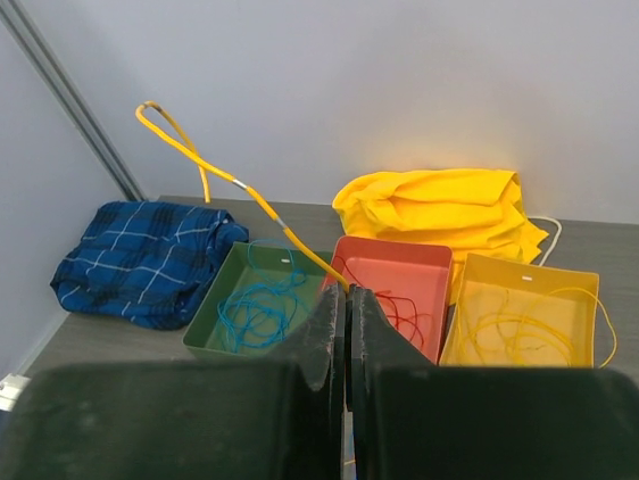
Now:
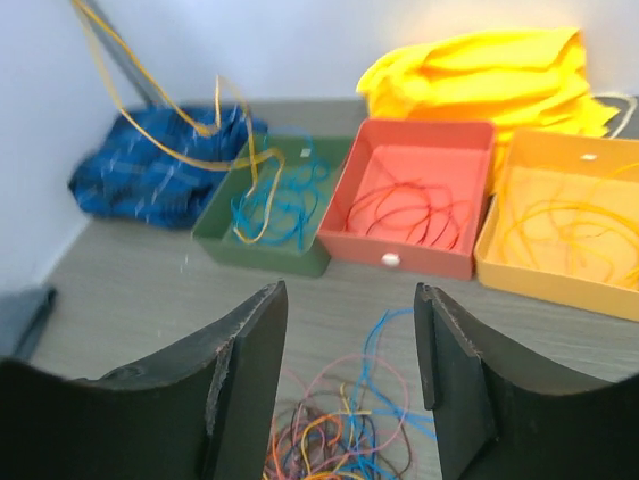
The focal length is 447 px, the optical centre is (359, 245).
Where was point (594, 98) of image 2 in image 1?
[529, 220]
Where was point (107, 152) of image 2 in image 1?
[91, 250]
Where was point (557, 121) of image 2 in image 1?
[501, 244]
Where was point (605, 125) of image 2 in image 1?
[539, 245]
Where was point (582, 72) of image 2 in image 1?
[519, 204]
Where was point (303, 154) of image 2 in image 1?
[283, 261]
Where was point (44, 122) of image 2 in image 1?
[31, 221]
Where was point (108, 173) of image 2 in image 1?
[92, 269]
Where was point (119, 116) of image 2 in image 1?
[102, 212]
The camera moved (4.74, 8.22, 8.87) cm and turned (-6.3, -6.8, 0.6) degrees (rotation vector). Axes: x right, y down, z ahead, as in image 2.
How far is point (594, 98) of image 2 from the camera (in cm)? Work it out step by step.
Match in image 1: (529, 220)
Lens distortion: small
With the camera's turn undone = (529, 220) rotated by (6.3, 6.8, -0.6) degrees = (595, 165)
Shift in y = 165 - 98 = 67 px
Pixels from centre = 165 - 245 = -80 px
Depth = (focal length * move down - pixels from centre * move ahead) / shift = (447 * 8.22 - (-80) * 8.87) / 67 = (3674.34 - (-709.6)) / 67 = 4383.94 / 67 = 65.4 cm
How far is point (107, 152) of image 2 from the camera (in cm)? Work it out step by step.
Match in image 1: (91, 250)
Lens distortion: small
With the camera's turn undone = (91, 250) rotated by (6.3, 6.8, -0.6) degrees = (158, 204)
Shift in y = 204 - 152 = 52 px
Pixels from centre = 204 - 245 = -41 px
Depth = (focal length * move down - pixels from centre * move ahead) / shift = (447 * 8.22 - (-41) * 8.87) / 52 = (3674.34 - (-363.67)) / 52 = 4038.01 / 52 = 77.7 cm
